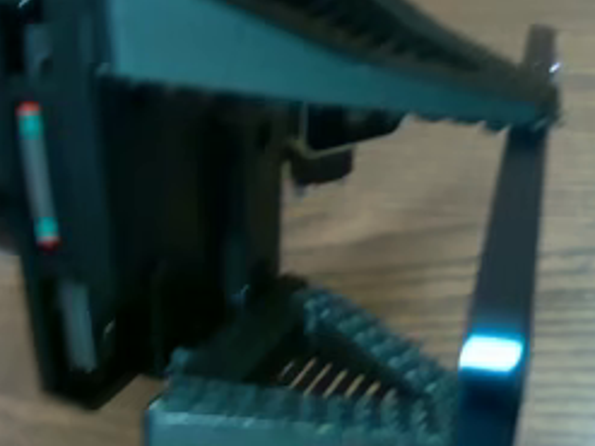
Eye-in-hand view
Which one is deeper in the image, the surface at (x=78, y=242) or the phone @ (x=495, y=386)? The surface at (x=78, y=242).
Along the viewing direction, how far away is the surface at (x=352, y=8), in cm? 16.7 cm.
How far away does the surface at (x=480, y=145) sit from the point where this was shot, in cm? 41.7 cm.
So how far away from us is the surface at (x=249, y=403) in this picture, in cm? 18.5 cm.
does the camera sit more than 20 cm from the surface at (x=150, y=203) No.
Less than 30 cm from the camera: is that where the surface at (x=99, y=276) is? Yes.
